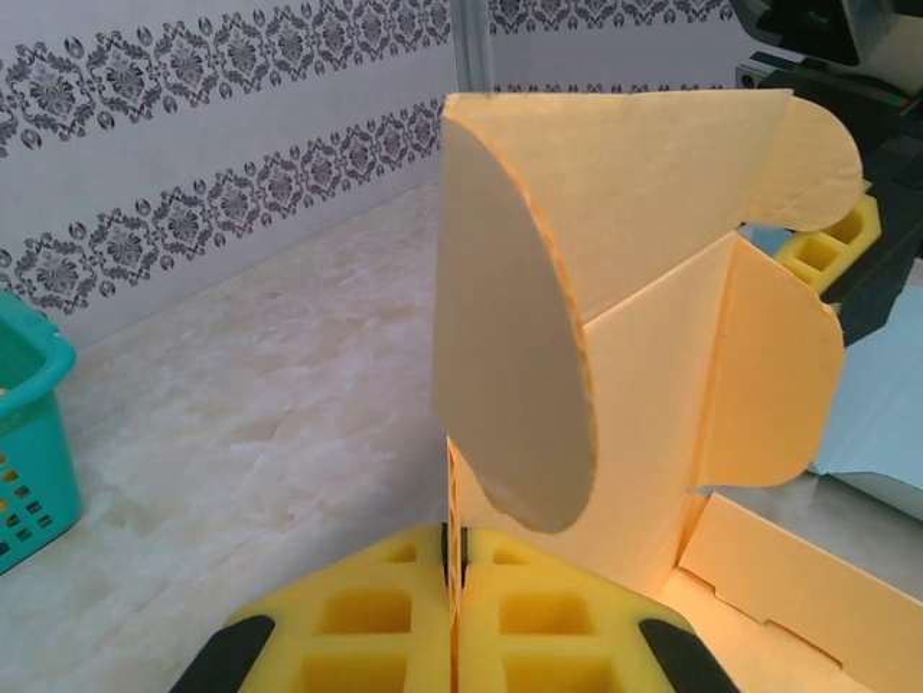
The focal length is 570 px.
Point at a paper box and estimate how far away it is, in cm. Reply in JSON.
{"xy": [555, 347], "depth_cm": 5.6}
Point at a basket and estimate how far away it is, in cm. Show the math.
Position in the image: (39, 497)
Edges: (40, 316), (40, 547)
Apparent span = 547 − 316 = 231 px
Real span ≈ 12.9 cm
Depth = focal length × real span / apparent span = 570 × 12.9 / 231 = 31.8 cm
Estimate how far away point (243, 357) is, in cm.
46.5
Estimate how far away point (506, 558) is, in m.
0.080
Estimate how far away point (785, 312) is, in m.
0.160
